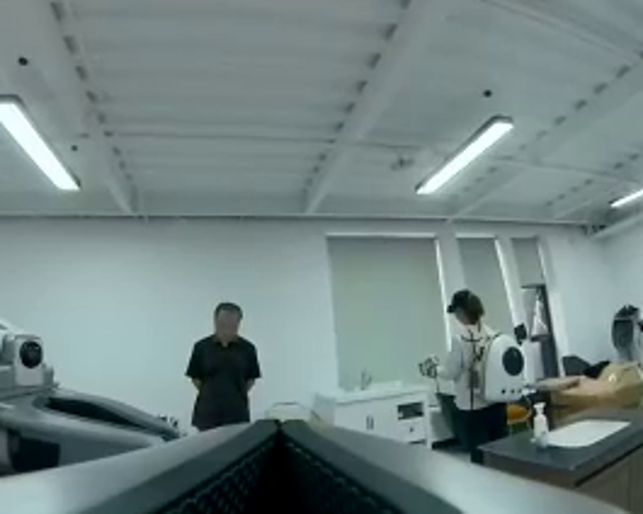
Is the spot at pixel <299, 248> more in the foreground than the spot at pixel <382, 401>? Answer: no
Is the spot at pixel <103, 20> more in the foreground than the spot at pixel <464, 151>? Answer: yes
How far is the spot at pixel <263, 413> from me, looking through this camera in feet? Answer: 11.4 feet
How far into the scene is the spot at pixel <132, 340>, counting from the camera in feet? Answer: 10.8 feet
